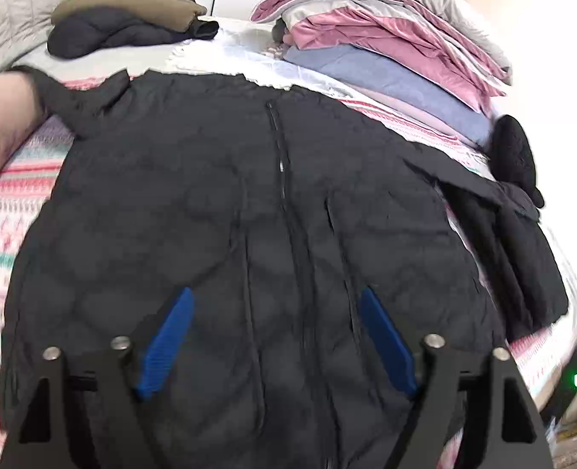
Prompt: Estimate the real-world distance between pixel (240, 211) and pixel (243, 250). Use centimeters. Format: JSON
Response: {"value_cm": 4.5}

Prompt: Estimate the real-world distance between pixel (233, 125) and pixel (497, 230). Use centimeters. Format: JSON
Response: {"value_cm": 49.2}

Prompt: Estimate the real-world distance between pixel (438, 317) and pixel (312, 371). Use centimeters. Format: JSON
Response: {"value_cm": 15.5}

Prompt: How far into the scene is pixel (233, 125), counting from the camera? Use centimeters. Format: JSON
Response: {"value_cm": 31.5}

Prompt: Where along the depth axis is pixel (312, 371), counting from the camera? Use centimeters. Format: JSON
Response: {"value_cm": 18.5}

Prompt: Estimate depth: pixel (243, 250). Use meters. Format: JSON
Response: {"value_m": 0.222}

